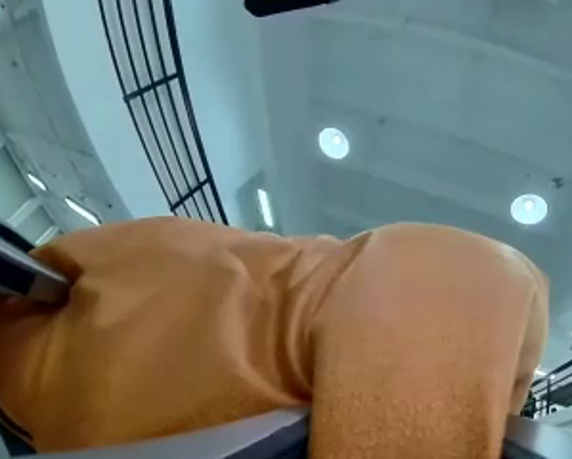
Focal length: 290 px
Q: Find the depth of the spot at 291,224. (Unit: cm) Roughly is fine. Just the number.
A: 707
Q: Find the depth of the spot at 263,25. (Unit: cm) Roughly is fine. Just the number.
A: 424
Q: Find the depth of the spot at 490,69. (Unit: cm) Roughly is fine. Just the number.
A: 324
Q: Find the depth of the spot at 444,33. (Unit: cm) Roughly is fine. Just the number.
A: 336
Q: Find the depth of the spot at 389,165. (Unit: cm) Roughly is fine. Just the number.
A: 545
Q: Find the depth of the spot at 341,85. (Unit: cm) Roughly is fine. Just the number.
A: 494
